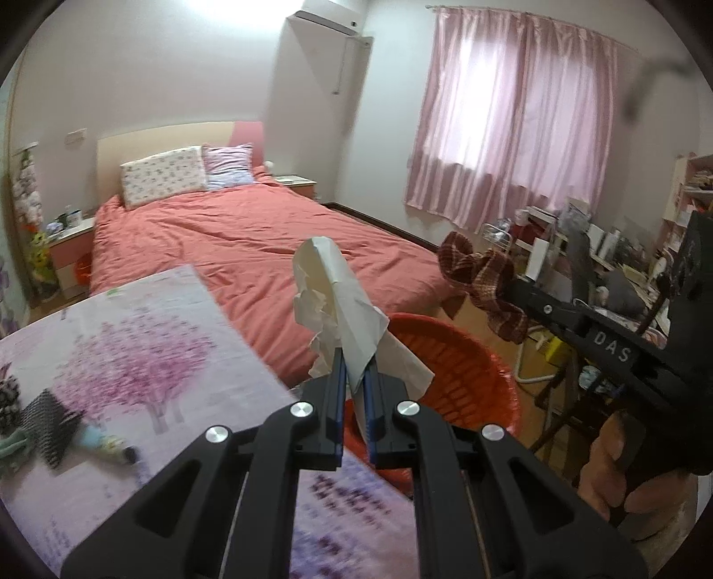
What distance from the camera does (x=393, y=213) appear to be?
2.703m

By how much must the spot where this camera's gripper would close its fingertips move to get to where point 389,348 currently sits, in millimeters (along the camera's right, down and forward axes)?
(17, -6, 5)

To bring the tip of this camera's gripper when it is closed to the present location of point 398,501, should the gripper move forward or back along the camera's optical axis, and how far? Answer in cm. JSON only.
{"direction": "forward", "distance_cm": 4.6}

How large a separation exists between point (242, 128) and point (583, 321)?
2459mm

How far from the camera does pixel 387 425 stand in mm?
73

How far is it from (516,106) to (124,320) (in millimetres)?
2451

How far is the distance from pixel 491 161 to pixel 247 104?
2073 millimetres

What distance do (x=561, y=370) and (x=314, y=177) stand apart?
277.5cm

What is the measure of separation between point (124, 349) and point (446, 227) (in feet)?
8.134

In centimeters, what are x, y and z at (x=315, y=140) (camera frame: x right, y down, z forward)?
(-41.7, -155.4, 252.2)

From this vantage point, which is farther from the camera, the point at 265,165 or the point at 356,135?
the point at 356,135

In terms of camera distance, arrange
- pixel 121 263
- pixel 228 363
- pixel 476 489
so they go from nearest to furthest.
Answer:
pixel 476 489, pixel 228 363, pixel 121 263

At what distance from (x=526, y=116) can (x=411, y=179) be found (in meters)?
1.231

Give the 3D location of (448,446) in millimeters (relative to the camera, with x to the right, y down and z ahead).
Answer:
(24, 40, 60)

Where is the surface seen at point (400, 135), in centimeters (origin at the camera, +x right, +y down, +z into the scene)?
(43.9, -150.7, 233.5)

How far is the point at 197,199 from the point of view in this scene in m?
1.518

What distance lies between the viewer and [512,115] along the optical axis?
1528mm

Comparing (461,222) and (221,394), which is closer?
(221,394)

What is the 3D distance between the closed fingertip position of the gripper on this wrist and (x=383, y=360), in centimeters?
1.5

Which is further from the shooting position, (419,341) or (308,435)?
(419,341)

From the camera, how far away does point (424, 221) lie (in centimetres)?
250.0

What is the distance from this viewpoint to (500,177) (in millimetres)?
1802

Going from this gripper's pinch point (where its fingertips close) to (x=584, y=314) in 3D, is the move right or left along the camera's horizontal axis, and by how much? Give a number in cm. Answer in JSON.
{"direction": "right", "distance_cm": 9.1}

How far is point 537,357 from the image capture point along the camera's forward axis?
1.393 meters

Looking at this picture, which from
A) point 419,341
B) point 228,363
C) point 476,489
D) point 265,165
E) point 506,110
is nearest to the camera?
point 476,489

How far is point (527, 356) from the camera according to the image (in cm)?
139.6

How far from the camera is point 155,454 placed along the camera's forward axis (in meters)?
0.163
